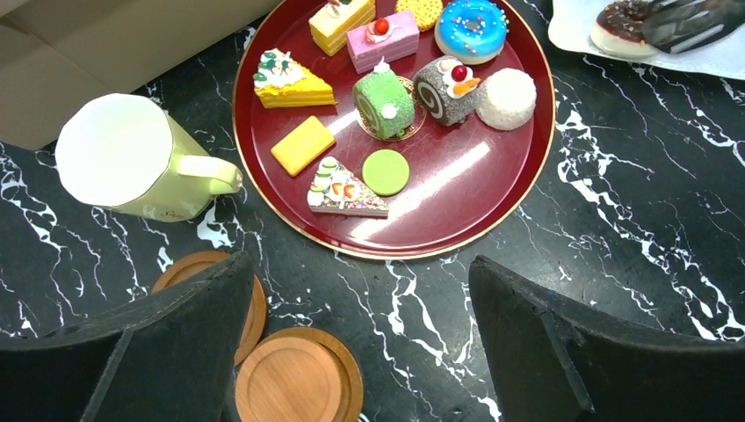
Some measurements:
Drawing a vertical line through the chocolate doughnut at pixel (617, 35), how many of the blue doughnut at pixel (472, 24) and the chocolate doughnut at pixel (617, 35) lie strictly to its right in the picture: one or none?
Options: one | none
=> none
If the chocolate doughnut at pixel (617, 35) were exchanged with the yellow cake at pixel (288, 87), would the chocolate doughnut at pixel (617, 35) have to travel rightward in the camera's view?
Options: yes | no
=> no
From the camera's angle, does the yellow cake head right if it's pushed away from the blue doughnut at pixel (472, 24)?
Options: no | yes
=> no
